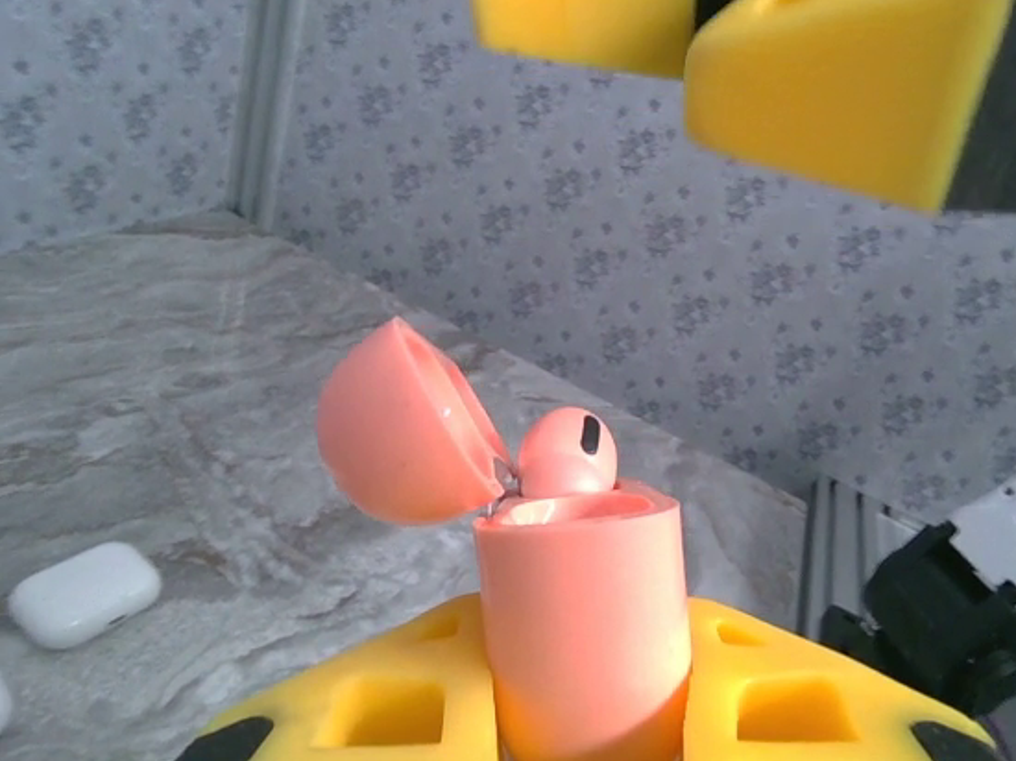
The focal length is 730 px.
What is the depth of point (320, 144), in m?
0.825
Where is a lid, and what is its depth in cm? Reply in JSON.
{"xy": [411, 446], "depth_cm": 6.7}
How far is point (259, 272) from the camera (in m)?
0.722
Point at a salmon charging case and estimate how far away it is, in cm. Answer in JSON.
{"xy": [579, 547], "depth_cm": 6.5}
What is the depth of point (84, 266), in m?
0.626
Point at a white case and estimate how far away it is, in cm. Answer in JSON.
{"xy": [108, 584], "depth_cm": 36.0}
